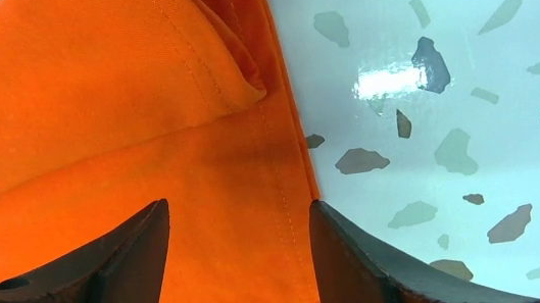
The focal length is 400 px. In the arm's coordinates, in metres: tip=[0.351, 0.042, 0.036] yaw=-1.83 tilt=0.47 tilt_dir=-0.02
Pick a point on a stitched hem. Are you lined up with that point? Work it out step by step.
Stitched hem: pixel (201, 72)
Going straight down, the gripper lands at: (246, 178)
Error right in the picture ≈ -0.014 m
Error up in the picture ≈ 0.049 m
Picture right, in the arm's axes = (cos(yaw), sin(yaw)) = (cos(-1.83), sin(-1.83)) = (-0.256, -0.967)
Picture up, in the arm's axes = (-sin(yaw), cos(yaw)) = (0.967, -0.256)
Move = error right × picture right + error up × picture up = -0.014 × (-0.256, -0.967) + 0.049 × (0.967, -0.256) = (0.051, 0.001) m
Target = tip + move = (0.351, 0.042) + (0.051, 0.001) = (0.402, 0.043) m
Distance to move = √(0.051² + 0.001²) = 0.051 m
Lined up (within 0.02 m)? 0.051 ≥ 0.02, so no
